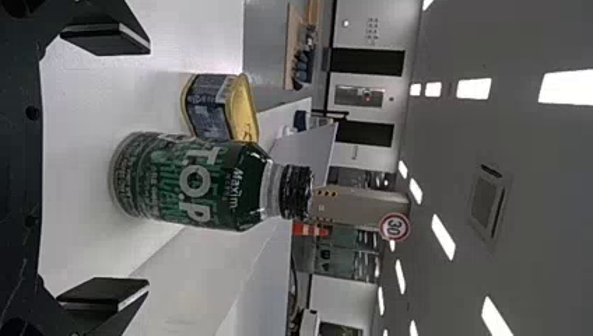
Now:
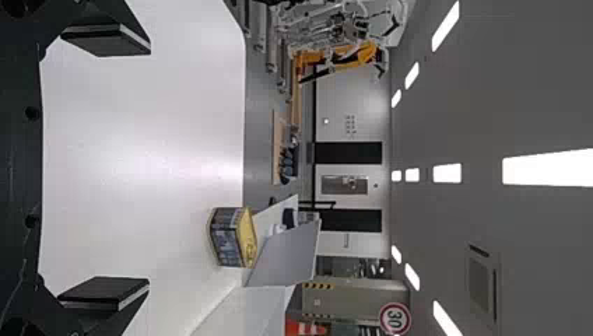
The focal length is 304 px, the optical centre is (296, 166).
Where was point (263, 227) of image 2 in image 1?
[272, 128]
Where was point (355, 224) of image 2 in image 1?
[366, 137]
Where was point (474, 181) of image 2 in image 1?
[503, 98]
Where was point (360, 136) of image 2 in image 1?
[381, 43]
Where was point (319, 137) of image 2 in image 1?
[337, 42]
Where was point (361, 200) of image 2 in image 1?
[375, 114]
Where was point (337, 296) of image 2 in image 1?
[341, 203]
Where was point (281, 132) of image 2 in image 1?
[297, 31]
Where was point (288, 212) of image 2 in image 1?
[300, 114]
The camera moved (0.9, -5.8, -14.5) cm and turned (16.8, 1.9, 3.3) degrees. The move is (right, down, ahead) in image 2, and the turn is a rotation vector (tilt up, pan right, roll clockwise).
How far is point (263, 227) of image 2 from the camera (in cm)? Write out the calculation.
Same point in image 1: (272, 128)
Lens distortion: small
With the camera's turn undone = (272, 128) rotated by (-16.8, -1.9, -3.3) degrees = (262, 220)
Disparity in y = 220 - 227 = -7 px, too small to triangulate
Depth ≈ 119.2 cm
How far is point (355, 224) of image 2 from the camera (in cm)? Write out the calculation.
Same point in image 1: (366, 137)
Lens distortion: small
With the camera's turn undone = (366, 137) rotated by (-16.8, -1.9, -3.3) degrees = (357, 223)
Disparity in x = 357 - 355 = 2 px, too small to triangulate
Depth ≈ 849.5 cm
